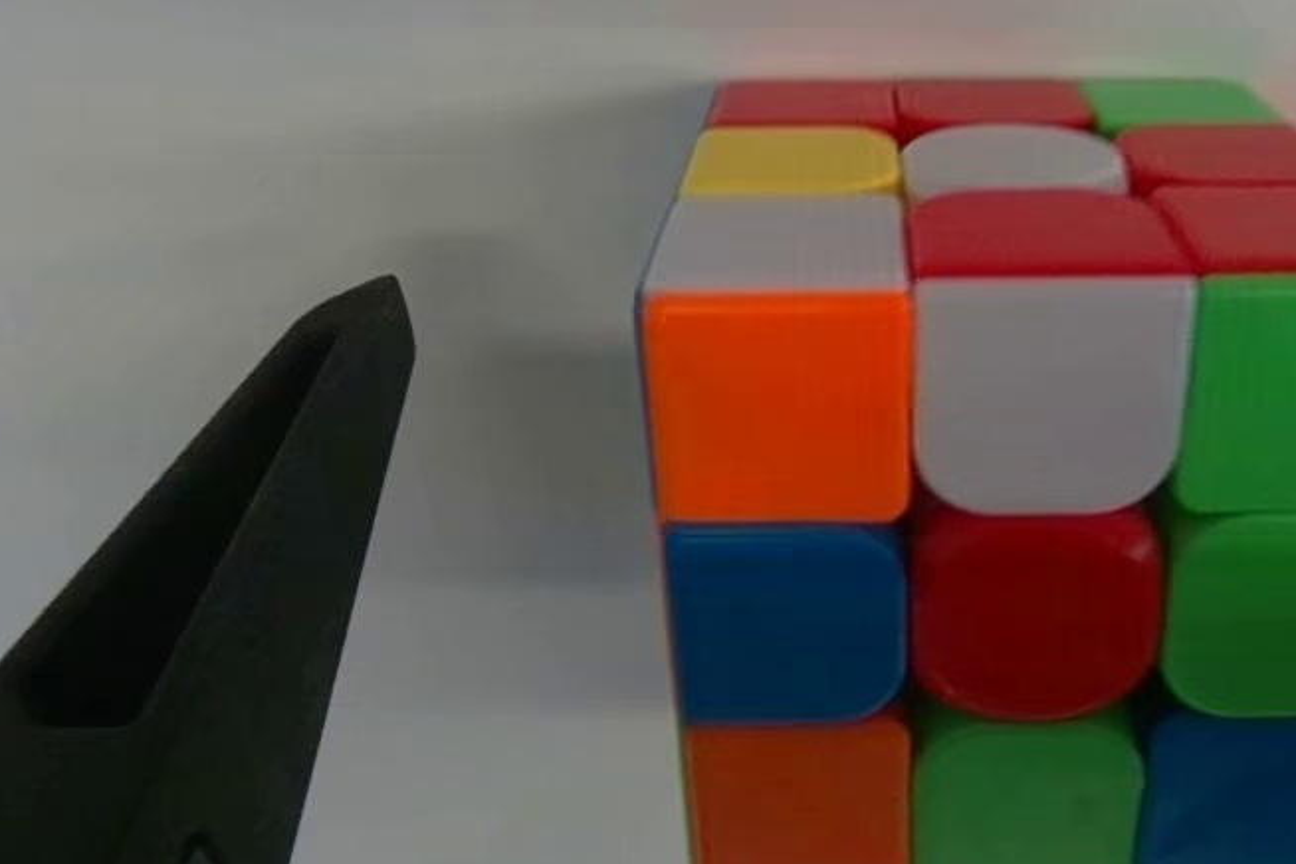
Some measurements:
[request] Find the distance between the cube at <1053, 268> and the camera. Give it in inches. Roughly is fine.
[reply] 3 inches.
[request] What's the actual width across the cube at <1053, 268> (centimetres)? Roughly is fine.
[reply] 2 centimetres.
